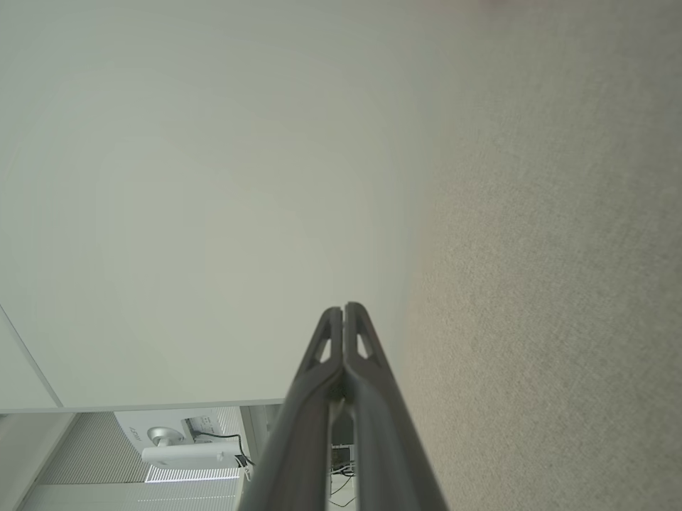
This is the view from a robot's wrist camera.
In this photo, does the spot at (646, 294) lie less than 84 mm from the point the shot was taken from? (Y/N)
N
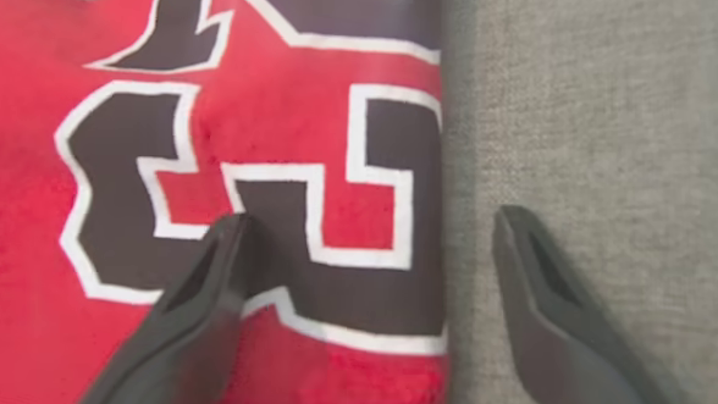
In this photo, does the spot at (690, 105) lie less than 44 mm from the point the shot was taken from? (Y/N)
N
